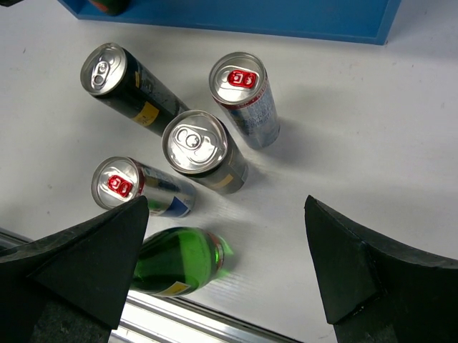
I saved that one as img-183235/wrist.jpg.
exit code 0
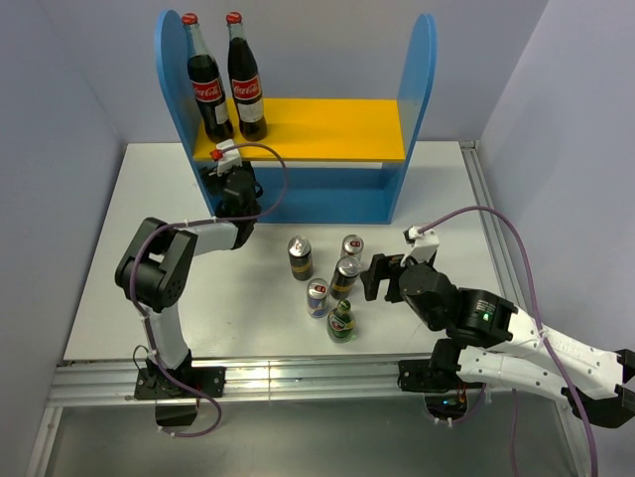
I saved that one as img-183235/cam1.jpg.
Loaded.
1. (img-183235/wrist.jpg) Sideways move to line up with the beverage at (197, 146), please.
left by 25 mm
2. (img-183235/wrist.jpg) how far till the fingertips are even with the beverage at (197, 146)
75 mm
